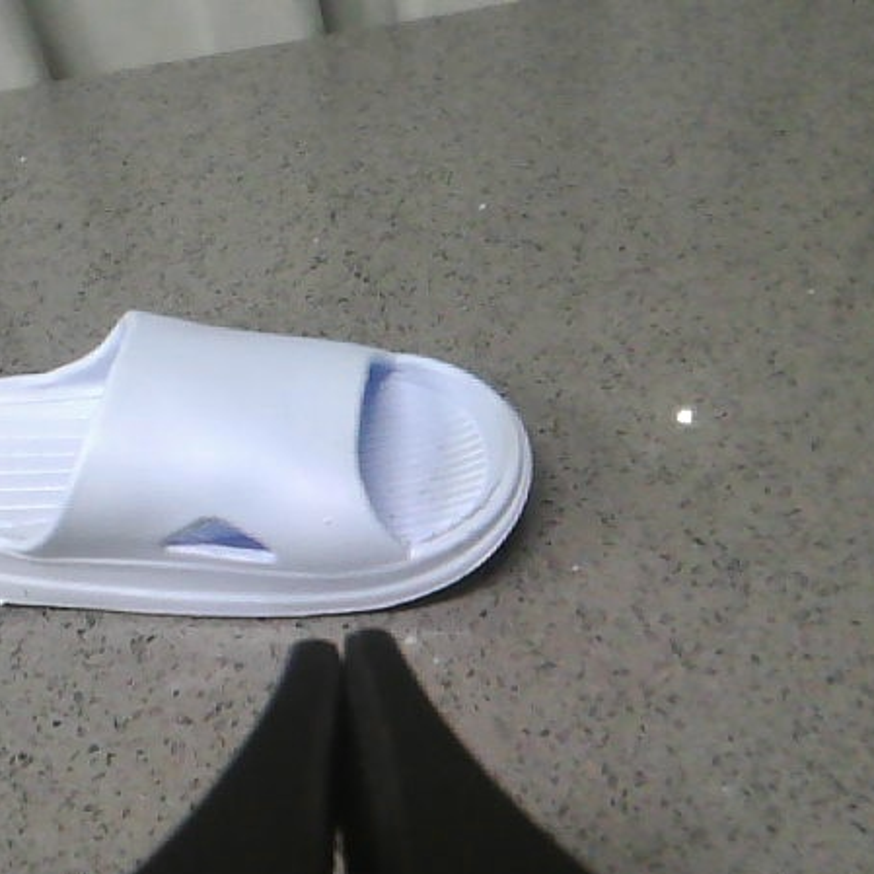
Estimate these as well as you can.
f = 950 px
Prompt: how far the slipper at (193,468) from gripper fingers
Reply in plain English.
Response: The slipper at (193,468) sits 6.1 in from the gripper's fingertips.

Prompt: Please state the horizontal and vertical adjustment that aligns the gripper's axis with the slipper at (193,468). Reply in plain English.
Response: The alignment correction needed for the slipper at (193,468) in the gripper frame is 1.6 in to the left and 1.1 in down.

